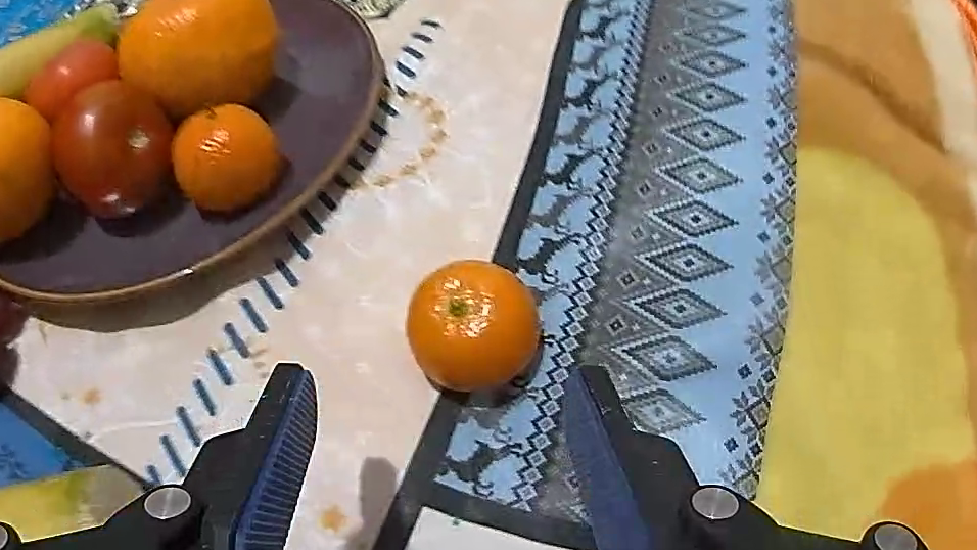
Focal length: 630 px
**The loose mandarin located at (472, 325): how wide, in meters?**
0.034 meters.

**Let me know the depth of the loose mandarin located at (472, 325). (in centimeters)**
15.5 centimeters.

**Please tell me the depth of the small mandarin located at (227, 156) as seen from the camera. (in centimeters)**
19.9 centimeters.

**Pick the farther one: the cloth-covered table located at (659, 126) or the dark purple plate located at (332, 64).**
The dark purple plate.

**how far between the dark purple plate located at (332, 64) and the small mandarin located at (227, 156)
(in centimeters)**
7.4 centimeters.

